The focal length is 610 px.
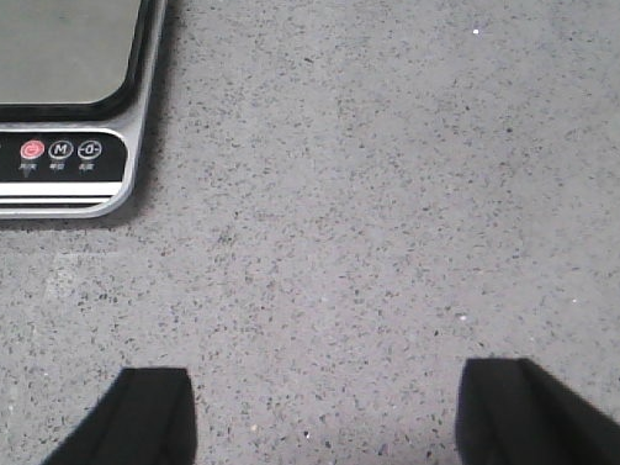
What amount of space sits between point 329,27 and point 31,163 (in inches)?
7.84

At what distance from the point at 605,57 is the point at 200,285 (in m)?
0.28

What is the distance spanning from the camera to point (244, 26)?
0.39 meters

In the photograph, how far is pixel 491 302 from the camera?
0.29m

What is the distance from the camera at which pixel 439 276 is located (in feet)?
0.97

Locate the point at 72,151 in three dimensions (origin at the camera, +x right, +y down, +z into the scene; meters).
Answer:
(-0.121, -0.041, 0.312)

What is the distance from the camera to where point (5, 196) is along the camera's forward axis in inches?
11.79

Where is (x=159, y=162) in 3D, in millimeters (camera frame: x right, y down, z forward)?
(-83, -39, 335)

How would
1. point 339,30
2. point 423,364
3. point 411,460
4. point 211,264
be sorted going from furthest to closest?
point 339,30 → point 211,264 → point 423,364 → point 411,460

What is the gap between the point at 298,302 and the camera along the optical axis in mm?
289

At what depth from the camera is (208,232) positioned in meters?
0.31

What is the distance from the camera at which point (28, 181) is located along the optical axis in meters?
0.30

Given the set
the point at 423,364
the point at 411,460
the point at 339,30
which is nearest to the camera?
the point at 411,460

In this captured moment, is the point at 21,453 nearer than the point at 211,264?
Yes

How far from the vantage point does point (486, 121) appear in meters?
0.35

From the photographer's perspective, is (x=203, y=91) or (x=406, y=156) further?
(x=203, y=91)

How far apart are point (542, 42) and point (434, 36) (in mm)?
67

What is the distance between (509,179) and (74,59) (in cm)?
24.1

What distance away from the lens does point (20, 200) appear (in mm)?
298

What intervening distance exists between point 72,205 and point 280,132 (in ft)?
0.39

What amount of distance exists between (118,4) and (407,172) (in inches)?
7.46

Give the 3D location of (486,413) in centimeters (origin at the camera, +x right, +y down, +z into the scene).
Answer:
(2.7, 2.8, 9.3)

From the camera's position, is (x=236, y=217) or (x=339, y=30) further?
(x=339, y=30)
